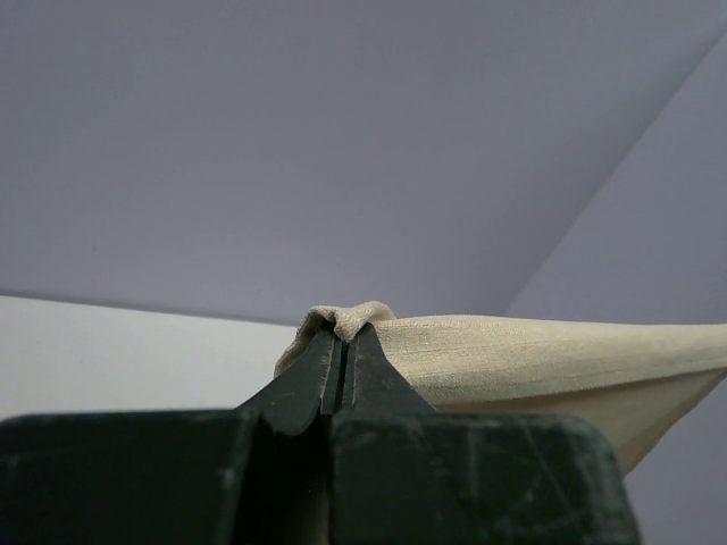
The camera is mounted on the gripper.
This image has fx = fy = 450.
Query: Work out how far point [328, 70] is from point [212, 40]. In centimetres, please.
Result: It's about 17.1 cm.
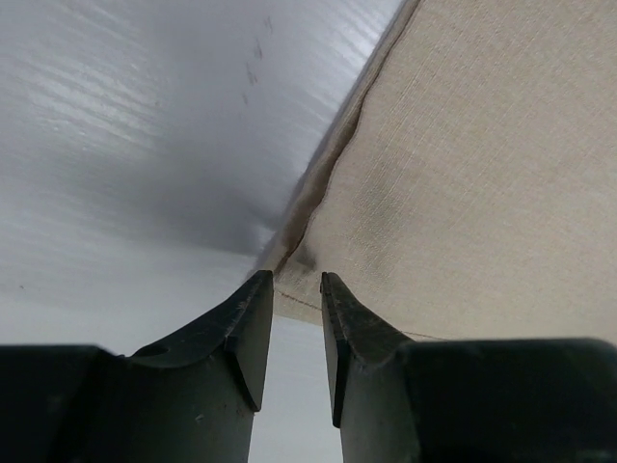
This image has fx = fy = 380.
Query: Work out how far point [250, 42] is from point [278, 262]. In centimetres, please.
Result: It's about 8.6 cm.
